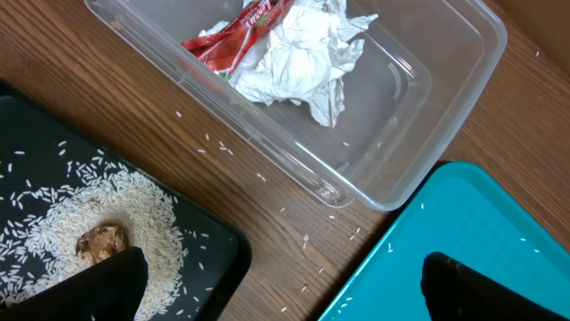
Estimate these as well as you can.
<question>In gripper-forward terms, how far away is the teal tray at (x=461, y=219) from the tips? (in centimetres)</question>
<answer>18.5 centimeters</answer>
<question>Please identify which of the black tray at (x=32, y=133) and the red wrapper at (x=220, y=54) is closest to the gripper fingertips.</question>
<answer>The red wrapper</answer>
<question>How far are the tips of the gripper jaws from the brown chunk? (in centimetres)</question>
<answer>21.0 centimeters</answer>
<question>Looking at the gripper, is the teal tray at (x=461, y=219) off to its left or its right?</question>
<answer>Right</answer>
